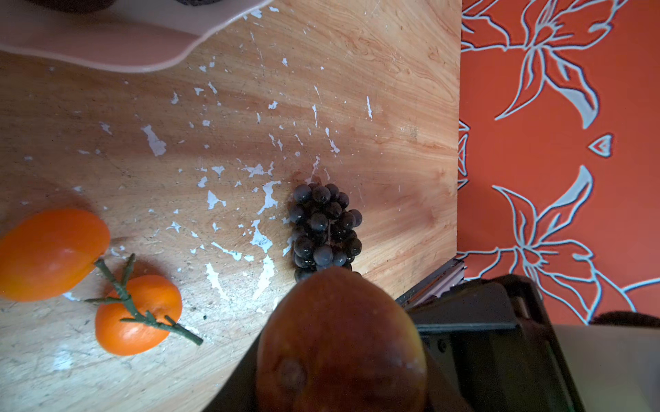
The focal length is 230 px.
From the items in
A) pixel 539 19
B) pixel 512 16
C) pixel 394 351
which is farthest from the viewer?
pixel 512 16

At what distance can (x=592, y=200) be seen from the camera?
485 mm

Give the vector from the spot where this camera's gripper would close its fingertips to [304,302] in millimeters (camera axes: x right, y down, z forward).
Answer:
(-9, -21, -24)

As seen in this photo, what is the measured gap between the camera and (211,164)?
0.187 m

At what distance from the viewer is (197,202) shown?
7.15 inches

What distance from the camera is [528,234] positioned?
0.565m

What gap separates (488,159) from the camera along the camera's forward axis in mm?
612

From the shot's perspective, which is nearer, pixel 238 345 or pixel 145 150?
pixel 145 150

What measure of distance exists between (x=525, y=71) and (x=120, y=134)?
0.752 m

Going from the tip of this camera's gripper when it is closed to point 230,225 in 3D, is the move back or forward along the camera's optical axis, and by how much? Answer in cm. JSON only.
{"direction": "forward", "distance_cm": 10.5}

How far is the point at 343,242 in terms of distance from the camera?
250 millimetres

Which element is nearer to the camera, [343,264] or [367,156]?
[343,264]

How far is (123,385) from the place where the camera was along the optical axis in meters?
0.156

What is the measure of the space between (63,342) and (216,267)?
8.8 cm

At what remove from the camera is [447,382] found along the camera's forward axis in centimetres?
6.4

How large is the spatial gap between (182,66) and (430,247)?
0.501m

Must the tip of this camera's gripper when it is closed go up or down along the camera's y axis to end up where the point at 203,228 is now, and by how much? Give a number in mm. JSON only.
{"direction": "up", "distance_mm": 28}

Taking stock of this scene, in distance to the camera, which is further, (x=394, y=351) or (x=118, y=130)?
(x=118, y=130)

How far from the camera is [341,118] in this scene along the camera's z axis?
290mm

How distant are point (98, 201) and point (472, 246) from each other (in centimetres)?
75.4

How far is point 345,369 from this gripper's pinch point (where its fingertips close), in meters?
0.035

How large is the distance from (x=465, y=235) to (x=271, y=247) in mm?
624

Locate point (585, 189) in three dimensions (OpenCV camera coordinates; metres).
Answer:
(0.536, -0.020, 0.491)

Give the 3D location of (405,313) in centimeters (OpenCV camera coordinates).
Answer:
(2.4, 3.5, 7.6)

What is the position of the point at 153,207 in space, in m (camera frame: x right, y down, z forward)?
(-0.127, 0.005, 0.163)

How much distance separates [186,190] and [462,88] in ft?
2.360

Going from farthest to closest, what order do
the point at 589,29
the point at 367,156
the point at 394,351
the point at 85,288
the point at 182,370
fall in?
the point at 589,29 → the point at 367,156 → the point at 182,370 → the point at 85,288 → the point at 394,351
